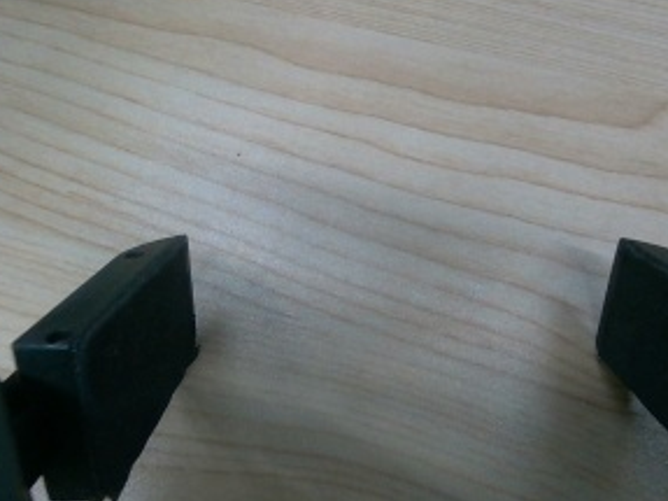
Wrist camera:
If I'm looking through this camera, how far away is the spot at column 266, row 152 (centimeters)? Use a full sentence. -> The image puts the spot at column 266, row 152 at a depth of 12.3 centimeters.
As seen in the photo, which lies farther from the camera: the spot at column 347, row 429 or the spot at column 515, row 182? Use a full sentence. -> In terms of distance to the camera, between the spot at column 347, row 429 and the spot at column 515, row 182 the larger belongs to the spot at column 515, row 182.
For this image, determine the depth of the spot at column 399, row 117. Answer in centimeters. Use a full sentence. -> The spot at column 399, row 117 lies at roughly 12.7 centimeters from the camera.
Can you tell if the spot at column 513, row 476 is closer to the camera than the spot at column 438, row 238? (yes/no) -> yes
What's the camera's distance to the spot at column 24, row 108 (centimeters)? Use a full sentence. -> The image puts the spot at column 24, row 108 at a depth of 13.2 centimeters.
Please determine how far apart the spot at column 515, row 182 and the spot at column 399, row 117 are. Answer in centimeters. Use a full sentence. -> The straight-line distance between the spot at column 515, row 182 and the spot at column 399, row 117 is 3.3 centimeters.
